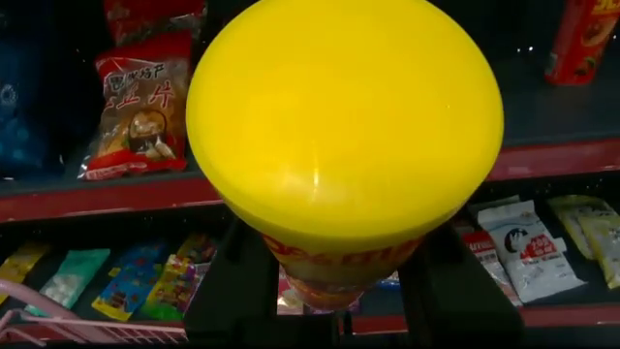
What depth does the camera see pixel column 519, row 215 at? 75.8 centimeters
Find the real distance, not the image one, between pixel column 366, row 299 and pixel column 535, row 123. 47.1 centimeters
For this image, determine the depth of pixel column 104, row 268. 93.5 centimeters
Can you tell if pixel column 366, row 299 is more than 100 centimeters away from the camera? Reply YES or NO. NO
